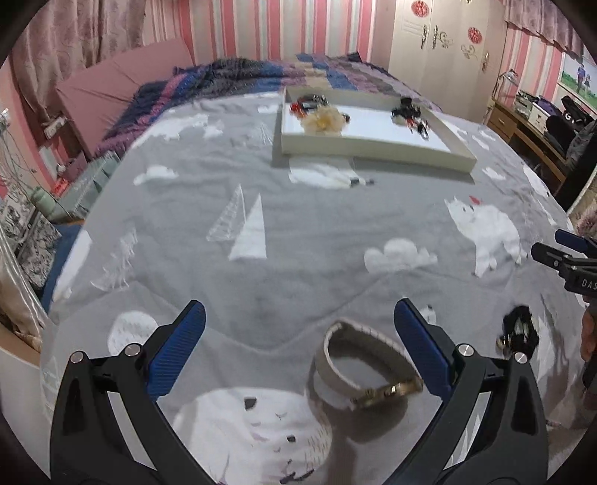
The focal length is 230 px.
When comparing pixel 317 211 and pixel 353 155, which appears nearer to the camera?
pixel 317 211

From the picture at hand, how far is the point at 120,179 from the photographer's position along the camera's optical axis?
278 mm

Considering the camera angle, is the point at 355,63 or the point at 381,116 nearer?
the point at 381,116

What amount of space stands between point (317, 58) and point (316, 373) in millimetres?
2660

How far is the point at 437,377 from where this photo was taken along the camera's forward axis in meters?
0.061

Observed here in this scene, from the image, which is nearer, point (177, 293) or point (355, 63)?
point (177, 293)

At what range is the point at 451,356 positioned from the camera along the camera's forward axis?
0.062m

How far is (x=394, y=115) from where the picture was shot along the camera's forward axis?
40.4 centimetres

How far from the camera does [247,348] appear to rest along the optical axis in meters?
0.155

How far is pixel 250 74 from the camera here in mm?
1323

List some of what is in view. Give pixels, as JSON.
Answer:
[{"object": "pale band", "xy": [363, 368]}]

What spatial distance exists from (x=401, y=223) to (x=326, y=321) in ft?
0.451

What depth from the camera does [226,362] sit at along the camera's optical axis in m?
0.147

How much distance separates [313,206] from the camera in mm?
245

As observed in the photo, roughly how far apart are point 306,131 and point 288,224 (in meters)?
0.190

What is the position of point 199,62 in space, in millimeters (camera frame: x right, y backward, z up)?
(-1221, -2044, 2178)

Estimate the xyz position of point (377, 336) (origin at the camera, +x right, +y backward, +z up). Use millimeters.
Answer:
(56, -146, -70)

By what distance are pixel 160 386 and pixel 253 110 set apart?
0.466 metres
